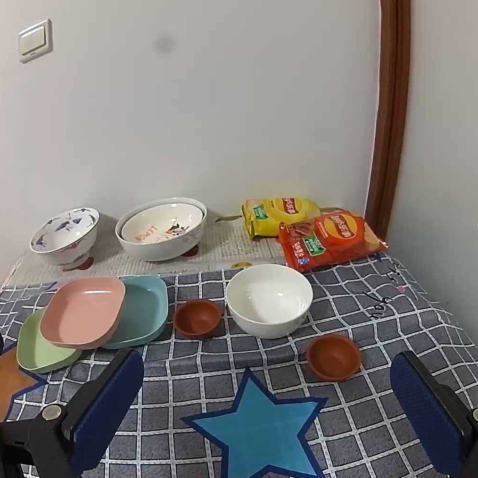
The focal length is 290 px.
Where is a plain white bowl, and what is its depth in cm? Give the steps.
Location: (269, 299)
Edges: (225, 297), (310, 304)
Apparent span = √((310 − 225)² + (304 − 297)²) = 85 px
Real span ≈ 11.9 cm
Depth = focal length × real span ÷ apparent span = 290 × 11.9 ÷ 85 = 40.6 cm
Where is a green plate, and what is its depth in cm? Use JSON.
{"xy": [38, 348], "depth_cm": 36.2}
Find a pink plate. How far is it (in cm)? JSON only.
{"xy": [85, 311], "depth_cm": 39.6}
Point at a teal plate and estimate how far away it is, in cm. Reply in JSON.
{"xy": [144, 310], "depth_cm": 44.3}
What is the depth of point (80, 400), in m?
0.069
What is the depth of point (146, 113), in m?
0.516
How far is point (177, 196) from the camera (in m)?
0.643
